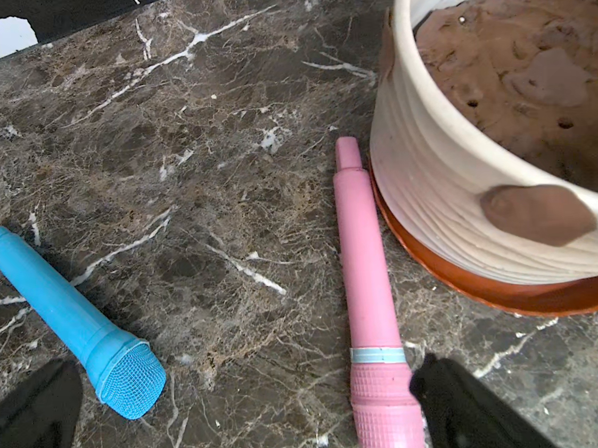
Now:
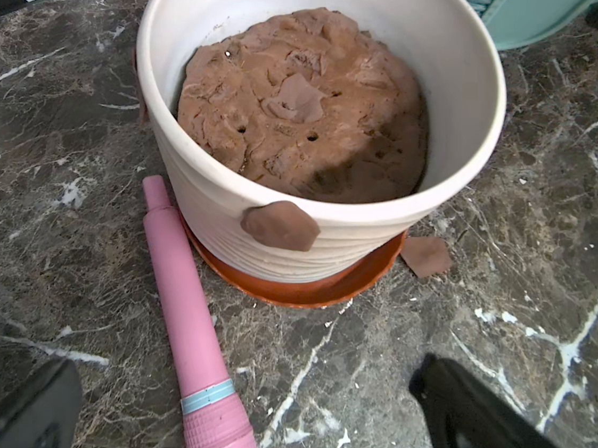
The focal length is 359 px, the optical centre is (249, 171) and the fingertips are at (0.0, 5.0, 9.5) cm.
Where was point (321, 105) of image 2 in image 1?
[585, 88]
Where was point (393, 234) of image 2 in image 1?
out of view
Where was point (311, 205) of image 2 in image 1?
[593, 197]
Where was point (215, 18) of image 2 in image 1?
out of view
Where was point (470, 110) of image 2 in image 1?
out of view
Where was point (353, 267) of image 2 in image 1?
[572, 284]
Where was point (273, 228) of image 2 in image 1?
[530, 212]
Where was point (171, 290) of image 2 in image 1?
[356, 248]
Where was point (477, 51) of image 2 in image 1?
out of view
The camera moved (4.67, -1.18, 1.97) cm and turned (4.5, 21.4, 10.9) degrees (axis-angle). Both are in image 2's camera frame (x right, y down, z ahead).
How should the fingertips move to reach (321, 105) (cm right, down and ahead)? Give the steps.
Same point in image 1: (585, 88)
Lens distortion: small
With the camera's turn undone = (585, 88) rotated by (-4.5, -21.4, -10.9) degrees = (376, 94)
Shift in x = 376 - 321 = 55 px
Pixels from centre = 376 - 249 = 127 px
Depth = (focal length * move right - pixels from centre * move ahead) / shift = (359 * 4.67 - 127 * 1.97) / 55 = (1676.53 - 250.19) / 55 = 1426.34 / 55 = 25.9 cm
Right of the camera ~ 5.2 cm
Down from the camera ~ -4.5 cm
Offset = (right, down, depth) - fingertips = (5.2, -4.5, 25.9) - (0.0, 5.0, 9.5) = (5.2, -9.5, 16.4) cm
Between the fingers? no
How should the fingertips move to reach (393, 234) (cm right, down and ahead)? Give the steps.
Same point in image 1: out of view, so can't triangulate
Depth by eye ~ 18.2 cm
Right of the camera ~ 7.4 cm
Down from the camera ~ 3.0 cm
Offset = (right, down, depth) - fingertips = (7.4, 3.0, 18.2) - (0.0, 5.0, 9.5) = (7.4, -2.0, 8.7) cm
Between the fingers? no
